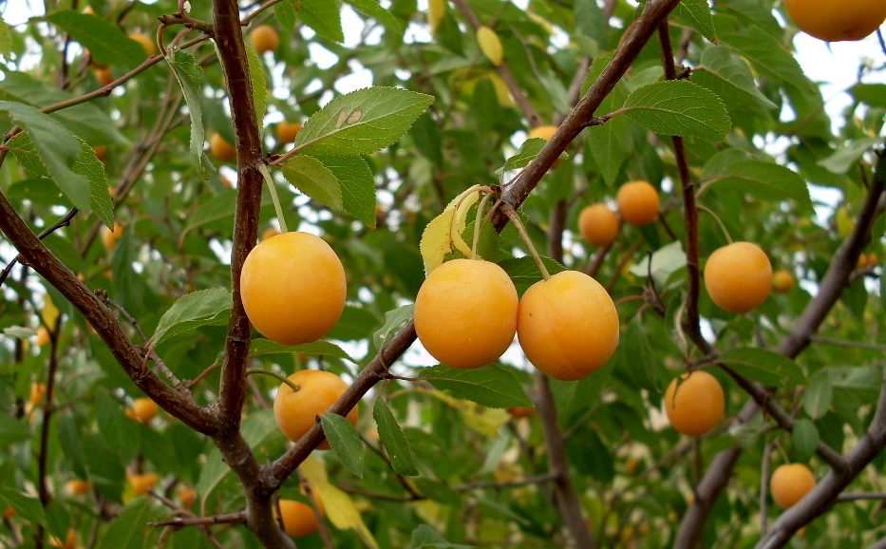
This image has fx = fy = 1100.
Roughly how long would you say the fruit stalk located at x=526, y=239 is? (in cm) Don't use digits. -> Two centimetres
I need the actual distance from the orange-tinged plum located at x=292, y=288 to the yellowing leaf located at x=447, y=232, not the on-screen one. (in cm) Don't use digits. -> Four centimetres
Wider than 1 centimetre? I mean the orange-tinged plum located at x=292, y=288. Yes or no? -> Yes
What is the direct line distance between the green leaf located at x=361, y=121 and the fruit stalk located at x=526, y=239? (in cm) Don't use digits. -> Five centimetres
